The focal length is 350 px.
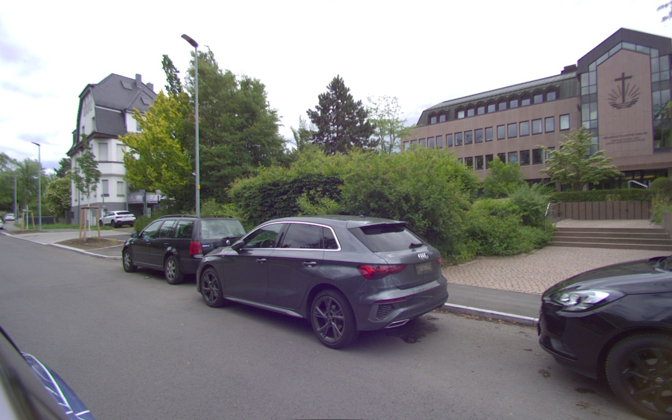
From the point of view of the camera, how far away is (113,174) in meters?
35.5

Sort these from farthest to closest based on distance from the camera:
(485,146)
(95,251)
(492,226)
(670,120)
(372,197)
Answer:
(485,146) → (670,120) → (95,251) → (492,226) → (372,197)

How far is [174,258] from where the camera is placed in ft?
24.3

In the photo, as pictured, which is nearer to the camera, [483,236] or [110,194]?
[483,236]

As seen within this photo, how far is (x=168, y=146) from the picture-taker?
1948 centimetres

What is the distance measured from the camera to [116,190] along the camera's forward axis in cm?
3601

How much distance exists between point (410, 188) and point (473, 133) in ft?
148

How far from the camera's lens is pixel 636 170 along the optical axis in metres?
36.1

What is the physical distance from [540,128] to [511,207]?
126 ft

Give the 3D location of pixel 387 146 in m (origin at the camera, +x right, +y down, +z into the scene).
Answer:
(6.82, -7.26, 41.87)

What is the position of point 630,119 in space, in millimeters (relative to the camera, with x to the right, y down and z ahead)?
(30102, -8666, 35028)

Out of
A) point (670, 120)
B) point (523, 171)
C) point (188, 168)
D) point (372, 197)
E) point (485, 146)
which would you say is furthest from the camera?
point (485, 146)

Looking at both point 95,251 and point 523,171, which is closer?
point 95,251

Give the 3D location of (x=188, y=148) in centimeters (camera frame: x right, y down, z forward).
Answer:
(-972, -401, 2378)

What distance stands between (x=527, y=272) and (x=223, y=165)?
1608 centimetres

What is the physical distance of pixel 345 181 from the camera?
28.7ft

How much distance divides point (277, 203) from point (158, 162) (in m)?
12.8

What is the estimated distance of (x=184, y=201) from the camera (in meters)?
21.3

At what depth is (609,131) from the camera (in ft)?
118

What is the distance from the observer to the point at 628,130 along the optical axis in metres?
35.1

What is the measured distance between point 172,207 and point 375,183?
19.6 metres

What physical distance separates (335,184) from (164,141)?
549 inches
